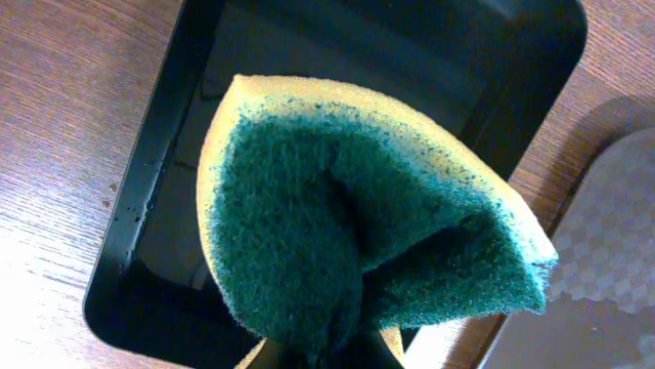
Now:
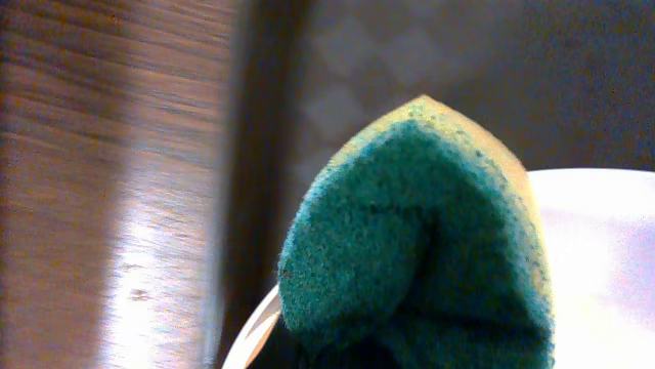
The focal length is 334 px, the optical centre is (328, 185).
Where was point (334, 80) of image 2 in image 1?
[590, 193]
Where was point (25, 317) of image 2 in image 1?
hidden
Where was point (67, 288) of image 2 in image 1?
hidden
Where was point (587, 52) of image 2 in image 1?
out of view
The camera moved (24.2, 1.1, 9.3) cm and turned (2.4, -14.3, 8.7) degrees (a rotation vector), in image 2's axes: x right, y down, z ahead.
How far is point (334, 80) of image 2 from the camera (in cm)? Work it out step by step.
In image 1: (590, 193)
Lens distortion: small
Without the rotation = (590, 193) rotated by (-2.4, 14.3, -8.7) degrees = (760, 153)
Disparity in x = 760 - 334 = 426 px
Pixels from centre = 760 - 328 = 432 px
Depth = (focal length × move right - pixels from centre × move ahead) / disparity = (334 × 24.2 - 432 × 9.3) / 426 = (8082.8 - 4017.6) / 426 = 4065.2 / 426 = 9.5 cm
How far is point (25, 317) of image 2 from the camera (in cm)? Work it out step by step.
In image 1: hidden, so can't triangulate
Depth ≈ 12.3 cm
